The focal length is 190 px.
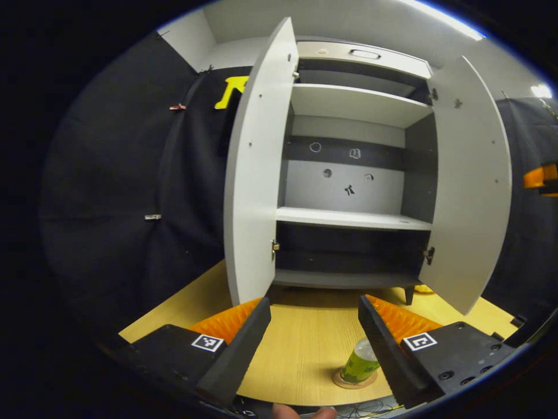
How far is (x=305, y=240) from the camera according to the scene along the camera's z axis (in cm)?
72.7

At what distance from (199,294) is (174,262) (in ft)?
1.675

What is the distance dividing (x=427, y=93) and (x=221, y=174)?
1032mm

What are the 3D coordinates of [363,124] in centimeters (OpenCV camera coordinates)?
(34.9, -42.7, 66.7)

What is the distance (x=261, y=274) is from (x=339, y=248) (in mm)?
449

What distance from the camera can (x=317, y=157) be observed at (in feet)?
2.368

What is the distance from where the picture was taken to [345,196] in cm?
72.1

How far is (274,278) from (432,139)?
0.714 m

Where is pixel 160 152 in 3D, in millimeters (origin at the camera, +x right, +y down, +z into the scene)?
(-674, -347, 835)

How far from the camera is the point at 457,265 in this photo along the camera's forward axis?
266 mm

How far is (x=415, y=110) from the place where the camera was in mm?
428

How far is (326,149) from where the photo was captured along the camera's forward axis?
0.712 m

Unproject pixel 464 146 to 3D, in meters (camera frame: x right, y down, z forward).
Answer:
(0.442, -0.185, 0.255)

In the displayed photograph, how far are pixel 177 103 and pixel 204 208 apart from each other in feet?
2.460

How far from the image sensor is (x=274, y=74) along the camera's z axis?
0.908 feet

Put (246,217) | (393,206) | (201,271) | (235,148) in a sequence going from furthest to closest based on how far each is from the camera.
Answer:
(201,271)
(393,206)
(246,217)
(235,148)

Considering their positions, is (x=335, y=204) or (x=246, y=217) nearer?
(x=246, y=217)

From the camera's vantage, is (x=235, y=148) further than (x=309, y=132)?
No

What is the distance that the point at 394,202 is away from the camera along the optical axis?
0.682 metres

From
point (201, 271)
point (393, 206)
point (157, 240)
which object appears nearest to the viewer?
point (393, 206)

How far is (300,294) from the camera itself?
597mm

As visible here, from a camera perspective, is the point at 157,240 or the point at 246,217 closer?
the point at 246,217

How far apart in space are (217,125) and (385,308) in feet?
3.632
